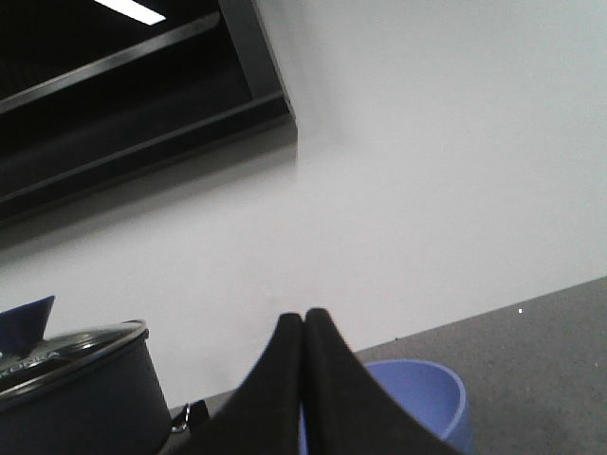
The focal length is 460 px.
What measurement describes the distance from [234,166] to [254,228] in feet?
0.282

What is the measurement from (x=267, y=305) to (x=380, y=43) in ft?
1.192

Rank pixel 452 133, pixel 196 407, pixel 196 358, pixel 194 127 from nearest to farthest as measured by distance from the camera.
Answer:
pixel 196 407, pixel 194 127, pixel 452 133, pixel 196 358

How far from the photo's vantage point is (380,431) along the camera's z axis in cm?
6.5

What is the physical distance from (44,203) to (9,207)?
0.042 m

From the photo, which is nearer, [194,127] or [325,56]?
[194,127]

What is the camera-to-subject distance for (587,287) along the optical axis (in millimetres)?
539

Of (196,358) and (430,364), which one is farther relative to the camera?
(196,358)

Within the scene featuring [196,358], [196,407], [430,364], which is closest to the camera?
[430,364]

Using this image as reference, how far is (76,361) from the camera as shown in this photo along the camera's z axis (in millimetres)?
300

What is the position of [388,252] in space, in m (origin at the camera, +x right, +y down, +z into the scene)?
(0.103, 0.044, 0.589)

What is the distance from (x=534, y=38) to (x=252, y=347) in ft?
1.703

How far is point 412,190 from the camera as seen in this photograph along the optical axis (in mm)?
583

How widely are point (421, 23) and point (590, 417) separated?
45.8 centimetres

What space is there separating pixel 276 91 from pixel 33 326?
33.5 cm

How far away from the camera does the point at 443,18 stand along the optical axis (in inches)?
22.45

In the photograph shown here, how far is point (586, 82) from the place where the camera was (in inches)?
21.88

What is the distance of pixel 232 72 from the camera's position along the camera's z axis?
59.2 cm

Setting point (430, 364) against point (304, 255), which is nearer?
point (430, 364)

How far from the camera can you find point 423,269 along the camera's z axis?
0.584 m

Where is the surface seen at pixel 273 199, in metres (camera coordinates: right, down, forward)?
(-0.044, -0.024, 0.603)

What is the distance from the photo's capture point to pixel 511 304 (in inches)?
22.56

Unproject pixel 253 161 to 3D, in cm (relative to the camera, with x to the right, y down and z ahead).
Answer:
(-7.0, -7.3, 60.4)
